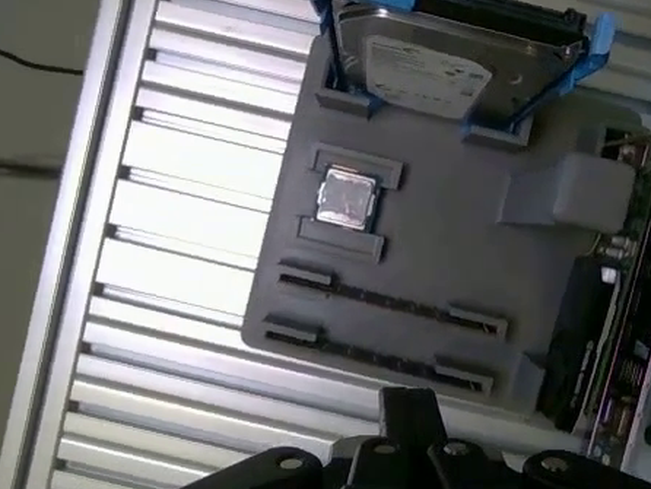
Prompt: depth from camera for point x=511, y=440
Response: approx. 370 mm

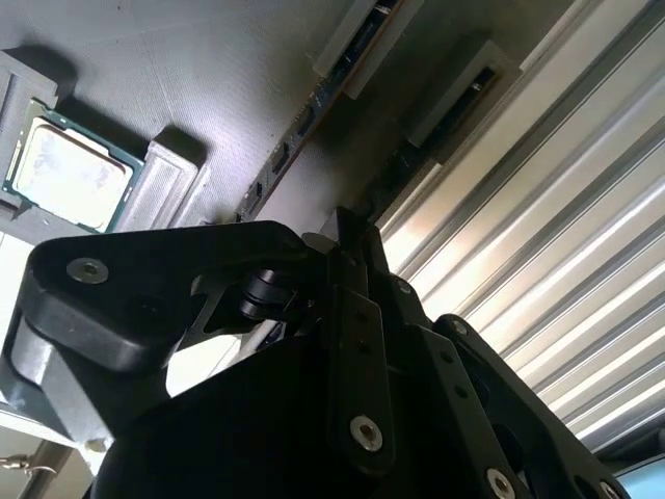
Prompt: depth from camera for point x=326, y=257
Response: approx. 118 mm

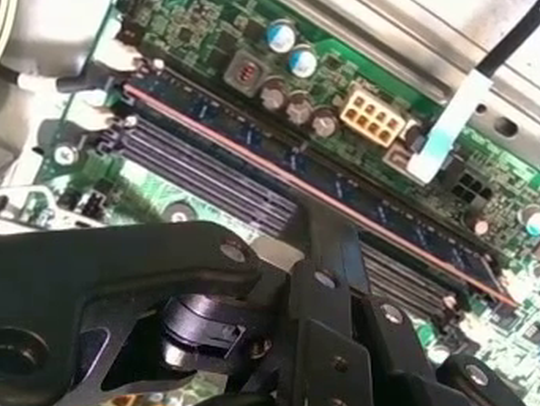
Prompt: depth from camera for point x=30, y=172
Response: approx. 223 mm

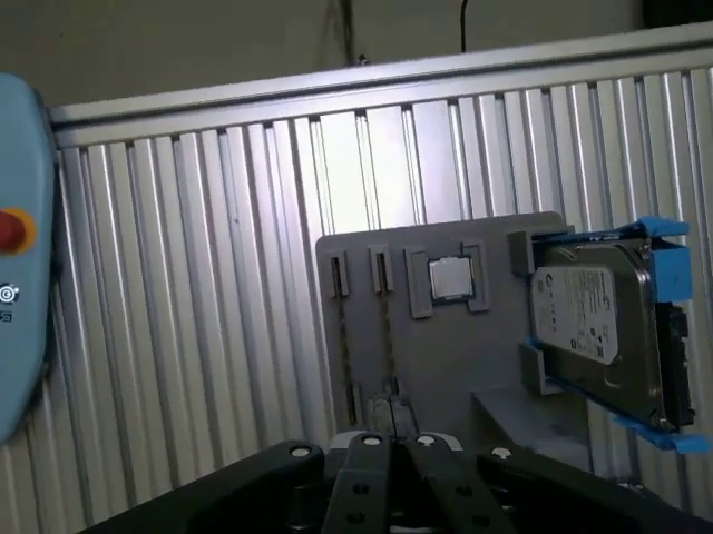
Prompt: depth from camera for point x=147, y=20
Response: approx. 1118 mm

